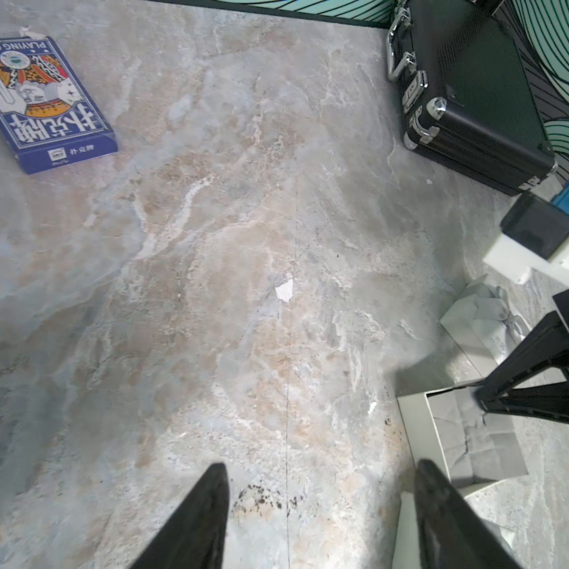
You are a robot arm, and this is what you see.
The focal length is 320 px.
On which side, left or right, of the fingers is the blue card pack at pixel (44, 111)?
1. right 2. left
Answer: 2
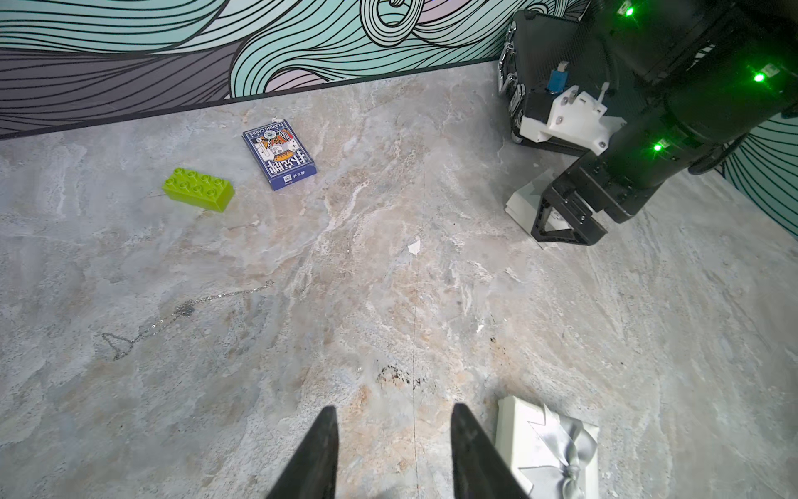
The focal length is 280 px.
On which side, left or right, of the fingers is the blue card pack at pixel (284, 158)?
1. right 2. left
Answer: 2
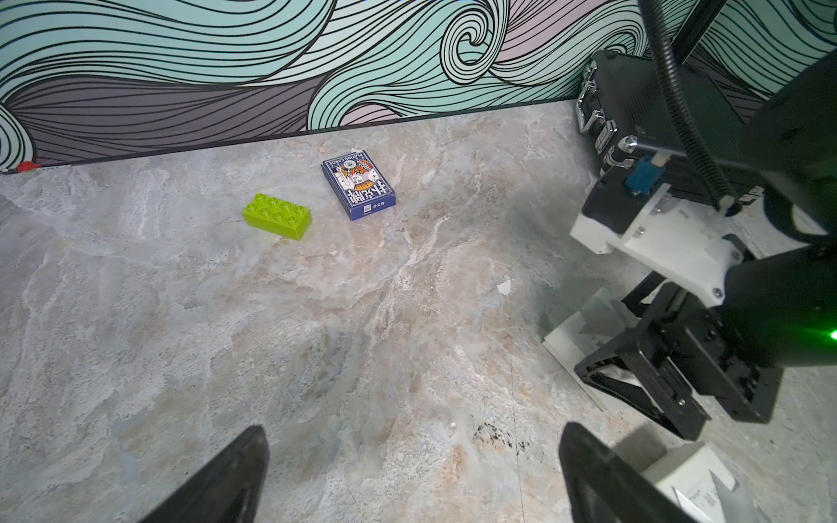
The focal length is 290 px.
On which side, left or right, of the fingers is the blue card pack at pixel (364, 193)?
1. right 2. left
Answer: 2
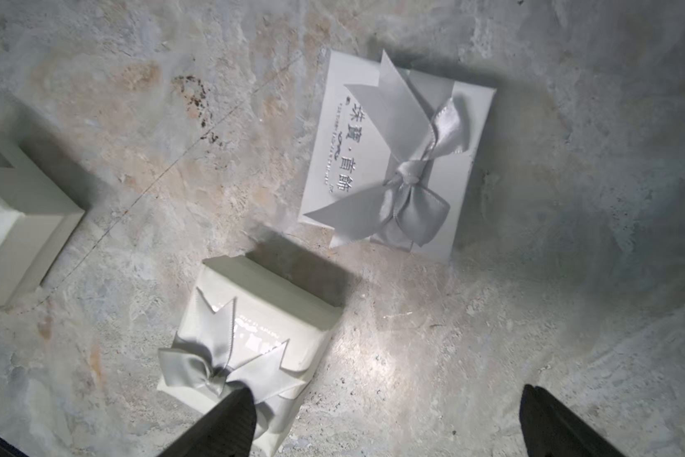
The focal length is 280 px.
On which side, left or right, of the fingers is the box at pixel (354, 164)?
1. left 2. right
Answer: 1
